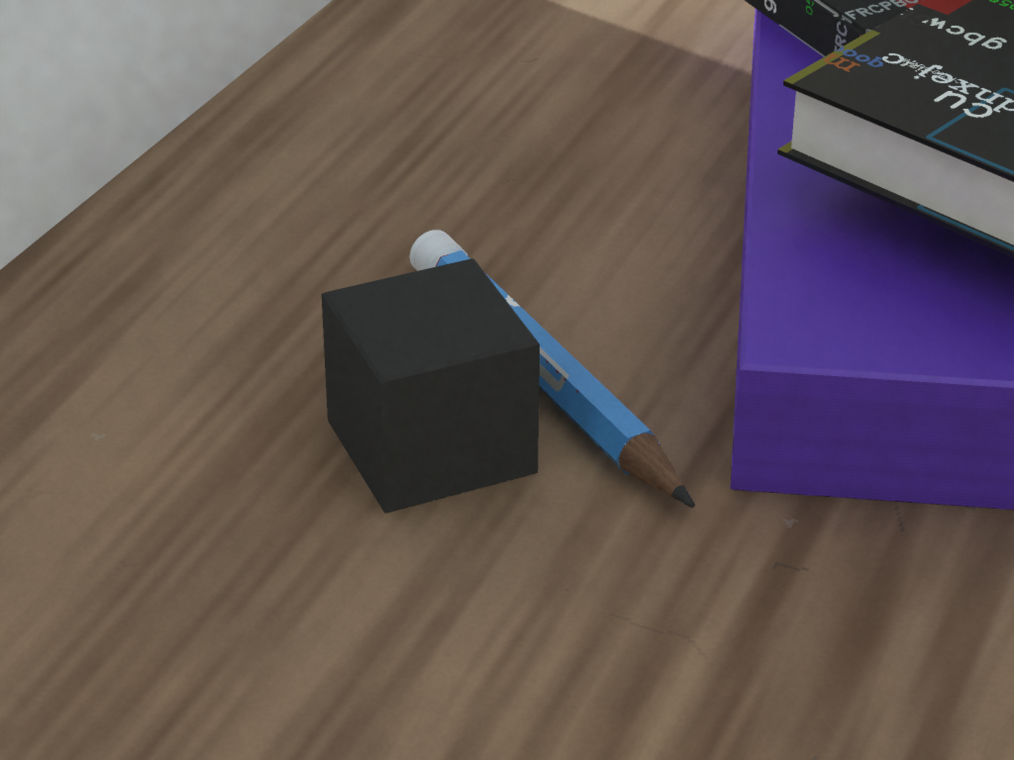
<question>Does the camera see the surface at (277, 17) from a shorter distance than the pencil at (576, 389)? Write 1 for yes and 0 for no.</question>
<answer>0</answer>
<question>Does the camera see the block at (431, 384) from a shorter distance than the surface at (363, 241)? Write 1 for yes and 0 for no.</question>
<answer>1</answer>
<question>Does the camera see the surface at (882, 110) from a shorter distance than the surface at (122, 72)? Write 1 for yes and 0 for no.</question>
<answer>1</answer>
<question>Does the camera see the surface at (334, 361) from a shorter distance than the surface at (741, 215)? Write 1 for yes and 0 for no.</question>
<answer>1</answer>
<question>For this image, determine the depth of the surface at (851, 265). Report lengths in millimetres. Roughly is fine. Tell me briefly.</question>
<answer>I'd say 412 mm.</answer>
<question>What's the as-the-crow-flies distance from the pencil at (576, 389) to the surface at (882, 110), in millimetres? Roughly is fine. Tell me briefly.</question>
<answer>Approximately 71 mm.</answer>
